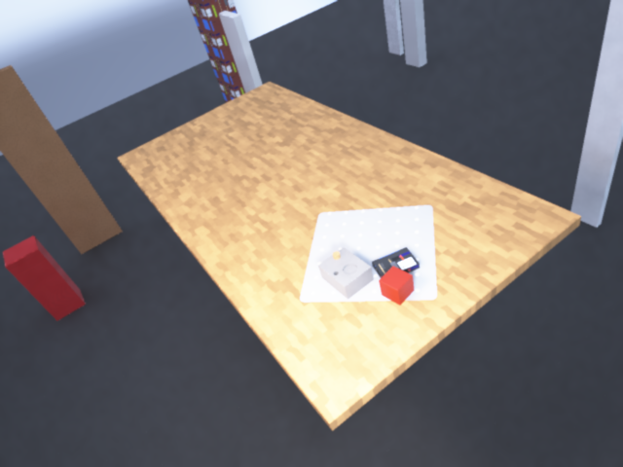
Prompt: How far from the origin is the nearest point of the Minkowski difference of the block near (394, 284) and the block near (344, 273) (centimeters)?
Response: roughly 3.9 centimeters

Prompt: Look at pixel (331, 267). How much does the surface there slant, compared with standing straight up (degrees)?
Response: roughly 89°

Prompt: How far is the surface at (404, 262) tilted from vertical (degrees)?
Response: roughly 89°

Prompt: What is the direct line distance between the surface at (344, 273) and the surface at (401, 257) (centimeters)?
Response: roughly 13.2 centimeters

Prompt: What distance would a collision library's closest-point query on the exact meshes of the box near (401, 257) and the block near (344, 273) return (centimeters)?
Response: roughly 1.4 centimeters

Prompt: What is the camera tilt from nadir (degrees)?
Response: roughly 50°

